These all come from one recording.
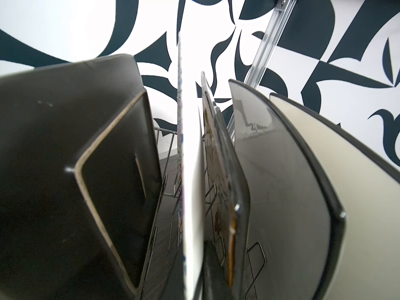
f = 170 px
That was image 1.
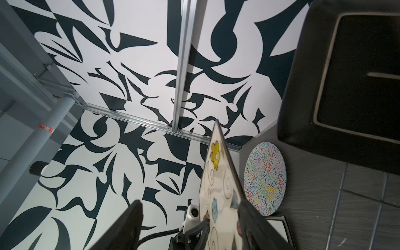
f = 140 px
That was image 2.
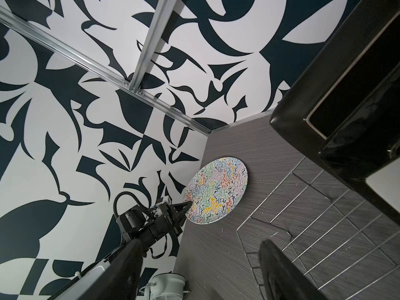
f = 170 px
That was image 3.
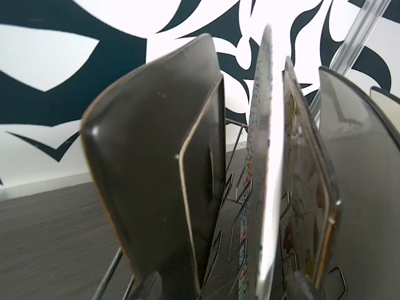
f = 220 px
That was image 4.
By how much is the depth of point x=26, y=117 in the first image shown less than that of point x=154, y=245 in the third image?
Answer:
671 mm
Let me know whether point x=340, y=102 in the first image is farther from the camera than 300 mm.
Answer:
Yep
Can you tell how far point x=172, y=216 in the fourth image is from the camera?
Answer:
121 mm
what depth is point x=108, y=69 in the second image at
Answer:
527 mm
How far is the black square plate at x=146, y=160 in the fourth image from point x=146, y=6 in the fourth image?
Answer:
252 mm
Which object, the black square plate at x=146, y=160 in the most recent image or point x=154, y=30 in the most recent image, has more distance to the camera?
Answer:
Point x=154, y=30 in the most recent image
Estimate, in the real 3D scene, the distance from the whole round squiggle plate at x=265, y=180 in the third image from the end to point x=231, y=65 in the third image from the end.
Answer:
404 mm
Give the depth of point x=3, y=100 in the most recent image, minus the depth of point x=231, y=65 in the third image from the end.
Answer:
-174 mm
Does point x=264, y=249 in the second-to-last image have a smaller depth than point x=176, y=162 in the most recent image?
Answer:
Yep
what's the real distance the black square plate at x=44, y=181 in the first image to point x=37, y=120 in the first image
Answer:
23 mm
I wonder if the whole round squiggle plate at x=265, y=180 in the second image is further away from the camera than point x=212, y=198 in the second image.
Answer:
Yep
